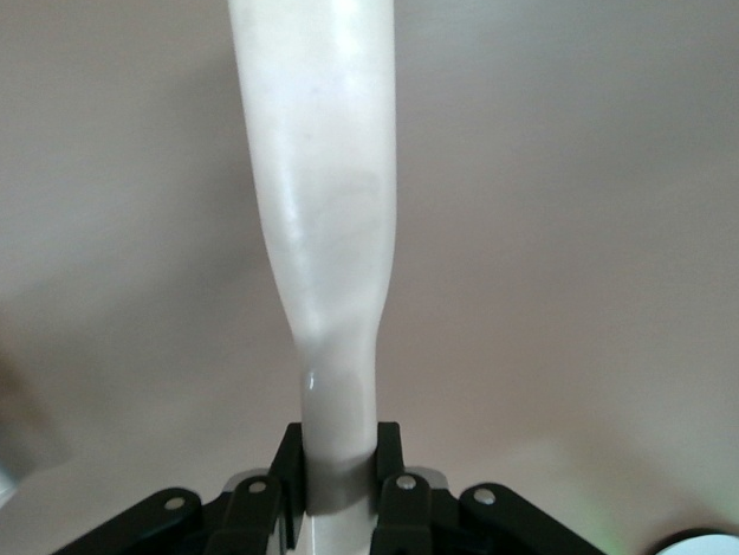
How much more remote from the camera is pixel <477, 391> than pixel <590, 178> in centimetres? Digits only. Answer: 7.1
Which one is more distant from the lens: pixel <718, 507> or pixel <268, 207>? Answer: pixel <718, 507>
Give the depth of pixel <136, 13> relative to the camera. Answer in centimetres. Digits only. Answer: 31.7
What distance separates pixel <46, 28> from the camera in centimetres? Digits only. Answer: 31.8
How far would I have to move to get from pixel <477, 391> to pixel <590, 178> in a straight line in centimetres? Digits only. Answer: 21.8
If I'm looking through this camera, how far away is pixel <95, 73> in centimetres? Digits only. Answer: 33.0
